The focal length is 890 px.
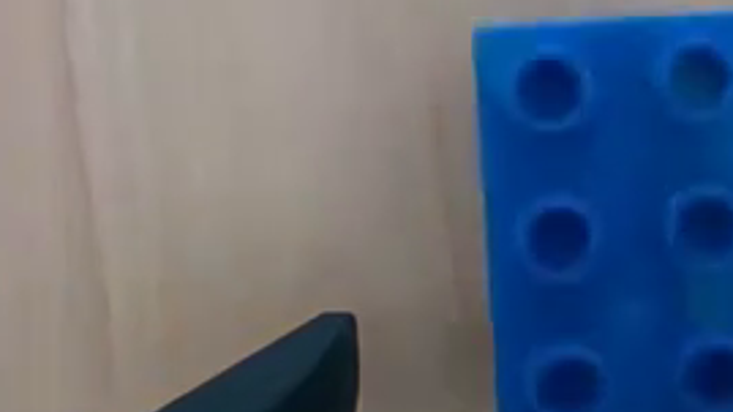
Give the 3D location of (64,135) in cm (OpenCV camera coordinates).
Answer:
(-4.0, -1.0, 12.7)

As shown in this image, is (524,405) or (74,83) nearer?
(524,405)

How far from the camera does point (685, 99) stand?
9.3 cm

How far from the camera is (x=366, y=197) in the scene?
122 millimetres

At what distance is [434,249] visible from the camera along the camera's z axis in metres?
0.12

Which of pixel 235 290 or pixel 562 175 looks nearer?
pixel 562 175

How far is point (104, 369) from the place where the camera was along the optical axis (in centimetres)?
12.7

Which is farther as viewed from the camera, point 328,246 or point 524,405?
point 328,246

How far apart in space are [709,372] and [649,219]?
0.060 ft

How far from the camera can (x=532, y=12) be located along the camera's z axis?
0.12m

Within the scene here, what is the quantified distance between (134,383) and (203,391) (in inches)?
1.71

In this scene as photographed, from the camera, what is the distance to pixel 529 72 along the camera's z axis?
0.10 m

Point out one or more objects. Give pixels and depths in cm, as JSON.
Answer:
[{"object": "blue block", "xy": [636, 296], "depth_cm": 9.4}]

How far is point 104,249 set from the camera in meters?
0.13

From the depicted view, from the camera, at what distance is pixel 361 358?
0.400ft

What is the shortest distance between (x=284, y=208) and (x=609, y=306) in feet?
0.16

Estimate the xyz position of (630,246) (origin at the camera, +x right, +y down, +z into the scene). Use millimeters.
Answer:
(29, 4, 94)
